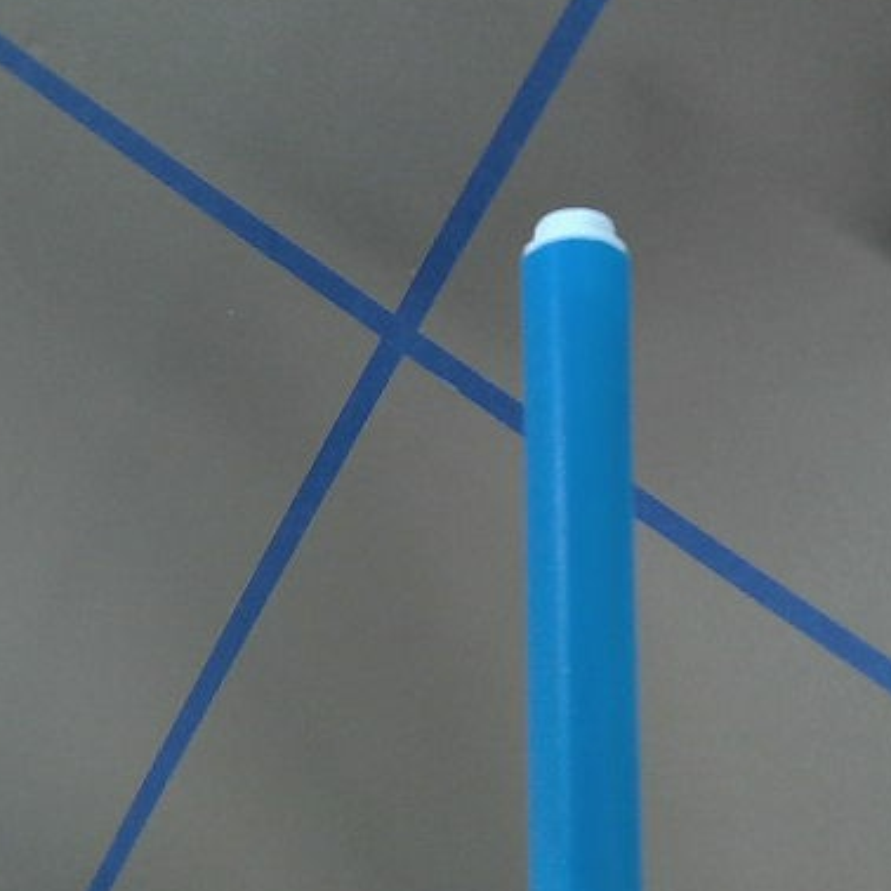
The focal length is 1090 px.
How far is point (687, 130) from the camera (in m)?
0.329
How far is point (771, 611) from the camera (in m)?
0.367
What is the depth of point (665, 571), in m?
0.376
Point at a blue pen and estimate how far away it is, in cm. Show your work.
Pixel: (576, 269)
Edge pixels: (529, 633), (632, 632)
Span in pixels = sqrt((632 - 529)^2 + (633 - 632)^2) = 103 px
Real span: about 1.4 cm
Depth = focal length * real span / span in pixels = 1090 * 1.4 / 103 = 14.8 cm
